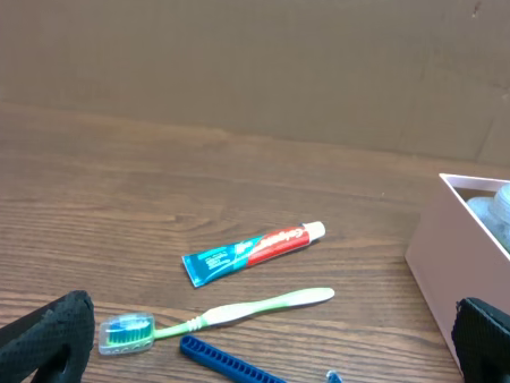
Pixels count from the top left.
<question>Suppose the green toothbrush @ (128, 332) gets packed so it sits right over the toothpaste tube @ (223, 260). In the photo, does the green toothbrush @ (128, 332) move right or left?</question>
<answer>Right</answer>
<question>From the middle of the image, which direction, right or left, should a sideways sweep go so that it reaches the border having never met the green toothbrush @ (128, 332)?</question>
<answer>Right</answer>
